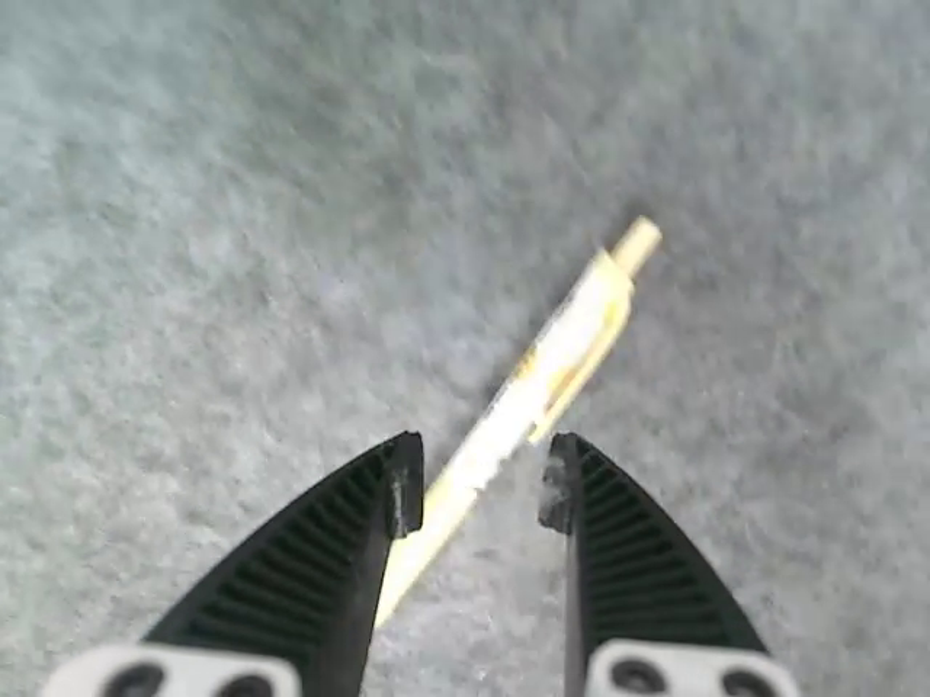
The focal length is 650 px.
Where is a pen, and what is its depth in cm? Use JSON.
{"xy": [560, 356], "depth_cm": 16.0}
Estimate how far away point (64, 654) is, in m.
0.206
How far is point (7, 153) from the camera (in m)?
0.146
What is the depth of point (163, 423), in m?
0.172
